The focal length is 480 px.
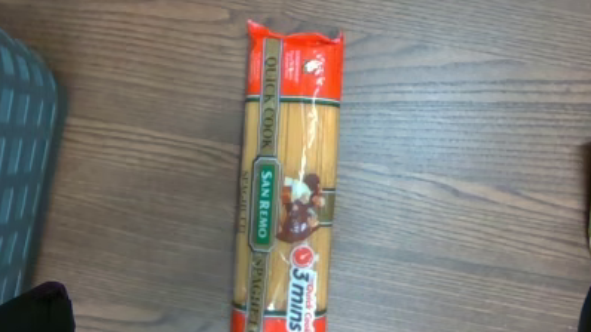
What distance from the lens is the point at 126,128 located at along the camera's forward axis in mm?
452

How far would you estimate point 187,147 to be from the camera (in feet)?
1.475

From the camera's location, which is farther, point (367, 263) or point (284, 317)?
point (367, 263)

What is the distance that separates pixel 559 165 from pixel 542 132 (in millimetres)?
34

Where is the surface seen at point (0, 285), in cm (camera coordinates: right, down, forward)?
(-22.5, 9.1, 38.2)

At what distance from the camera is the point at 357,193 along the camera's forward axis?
0.444 meters

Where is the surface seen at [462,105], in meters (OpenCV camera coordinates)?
(0.156, -0.056, 0.440)

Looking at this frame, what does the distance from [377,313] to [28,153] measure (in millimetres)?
324

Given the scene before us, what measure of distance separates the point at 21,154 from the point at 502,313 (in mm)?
428

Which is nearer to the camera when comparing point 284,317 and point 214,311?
point 284,317

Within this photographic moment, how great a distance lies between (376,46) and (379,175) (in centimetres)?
12.0

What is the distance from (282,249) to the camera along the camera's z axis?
0.410 meters

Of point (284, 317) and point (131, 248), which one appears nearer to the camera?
point (284, 317)

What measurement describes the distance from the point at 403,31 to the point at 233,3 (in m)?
0.161

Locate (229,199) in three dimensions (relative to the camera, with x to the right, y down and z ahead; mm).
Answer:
(-60, 30, 449)

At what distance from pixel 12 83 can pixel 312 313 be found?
0.946ft

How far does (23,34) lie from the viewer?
455 mm

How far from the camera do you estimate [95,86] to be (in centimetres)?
45.3

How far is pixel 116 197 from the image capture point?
0.453 meters

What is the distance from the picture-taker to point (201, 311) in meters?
0.450

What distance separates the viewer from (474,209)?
0.440 metres
